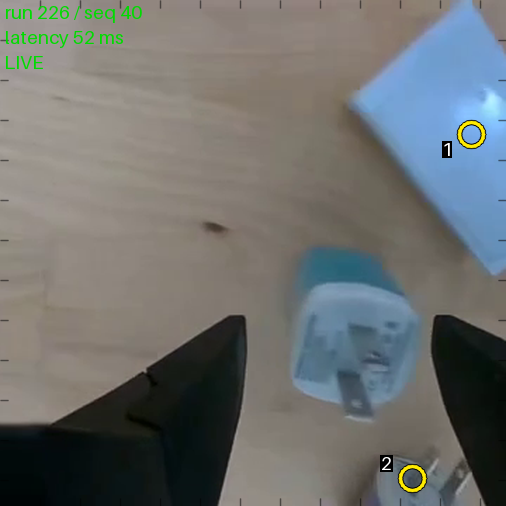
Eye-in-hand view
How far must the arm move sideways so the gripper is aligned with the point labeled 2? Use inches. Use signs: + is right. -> 1.4
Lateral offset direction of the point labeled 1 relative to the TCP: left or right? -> right
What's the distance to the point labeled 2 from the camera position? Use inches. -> 6.9
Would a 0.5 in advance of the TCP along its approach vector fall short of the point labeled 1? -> yep
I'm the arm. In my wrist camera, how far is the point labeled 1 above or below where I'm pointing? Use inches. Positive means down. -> -1.7
